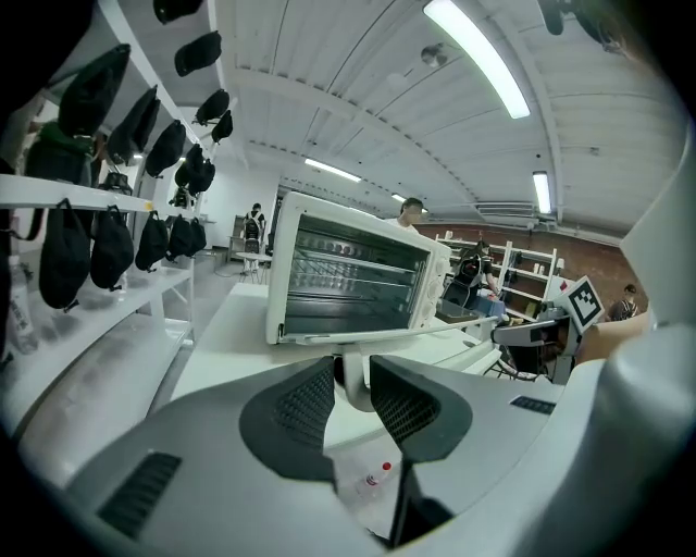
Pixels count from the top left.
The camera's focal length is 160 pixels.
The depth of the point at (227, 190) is 134.8 in.
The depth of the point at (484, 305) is 70.9 in.
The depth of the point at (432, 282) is 15.7 in.
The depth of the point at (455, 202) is 142.6 in.
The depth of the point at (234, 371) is 7.8 in.
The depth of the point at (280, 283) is 9.9 in.
